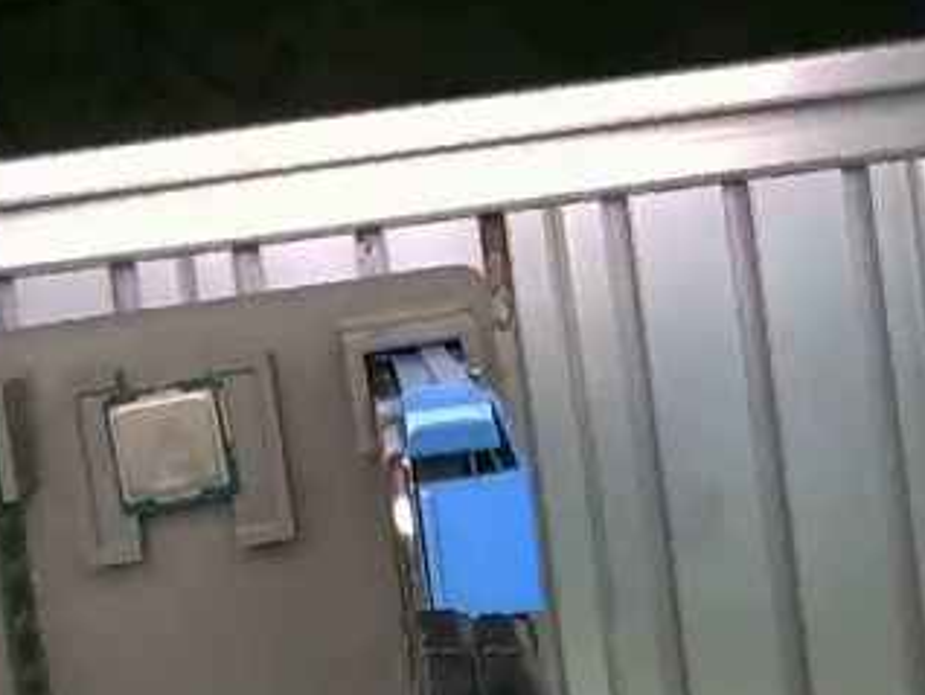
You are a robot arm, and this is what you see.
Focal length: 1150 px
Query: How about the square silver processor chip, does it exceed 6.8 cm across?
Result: no
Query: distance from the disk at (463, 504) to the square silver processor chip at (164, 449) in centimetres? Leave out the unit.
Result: 16.0
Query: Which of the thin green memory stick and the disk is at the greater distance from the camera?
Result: thin green memory stick
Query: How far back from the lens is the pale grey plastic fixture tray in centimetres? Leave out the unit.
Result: 36.0
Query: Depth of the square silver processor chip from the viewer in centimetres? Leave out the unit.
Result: 34.9
